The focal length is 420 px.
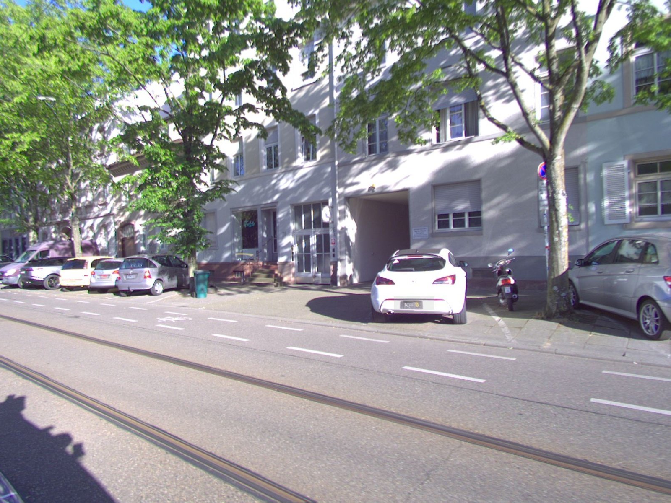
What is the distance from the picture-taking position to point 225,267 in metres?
21.1

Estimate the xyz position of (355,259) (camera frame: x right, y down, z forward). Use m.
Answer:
(0.78, 0.32, 17.35)

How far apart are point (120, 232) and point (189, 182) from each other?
1717 centimetres

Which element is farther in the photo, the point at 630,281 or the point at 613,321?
the point at 613,321

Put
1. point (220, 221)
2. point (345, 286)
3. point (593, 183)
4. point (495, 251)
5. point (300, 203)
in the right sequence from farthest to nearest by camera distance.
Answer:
point (220, 221) > point (300, 203) > point (345, 286) > point (495, 251) > point (593, 183)

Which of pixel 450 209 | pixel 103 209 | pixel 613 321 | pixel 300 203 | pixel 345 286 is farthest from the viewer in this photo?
pixel 103 209

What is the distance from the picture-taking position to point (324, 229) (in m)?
17.5

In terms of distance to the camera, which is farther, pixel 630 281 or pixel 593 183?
pixel 593 183

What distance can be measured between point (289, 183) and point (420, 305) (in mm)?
11701

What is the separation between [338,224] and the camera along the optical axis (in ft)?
54.9

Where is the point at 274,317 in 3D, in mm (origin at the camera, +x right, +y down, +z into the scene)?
(-1516, 1573, 10193)

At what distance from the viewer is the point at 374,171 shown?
15.8 metres

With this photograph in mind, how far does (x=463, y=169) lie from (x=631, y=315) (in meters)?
7.38

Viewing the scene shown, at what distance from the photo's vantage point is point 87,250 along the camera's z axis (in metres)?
24.9

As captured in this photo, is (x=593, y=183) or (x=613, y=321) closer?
(x=613, y=321)

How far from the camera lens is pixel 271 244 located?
1998 cm

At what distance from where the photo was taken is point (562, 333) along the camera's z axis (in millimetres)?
7288

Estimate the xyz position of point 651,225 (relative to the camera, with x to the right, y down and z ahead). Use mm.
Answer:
(7898, -640, 11076)

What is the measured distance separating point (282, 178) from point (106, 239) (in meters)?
17.7

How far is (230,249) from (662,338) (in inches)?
690

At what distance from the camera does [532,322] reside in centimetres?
801

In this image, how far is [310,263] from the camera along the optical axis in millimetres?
19673

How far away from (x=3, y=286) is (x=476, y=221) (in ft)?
79.8
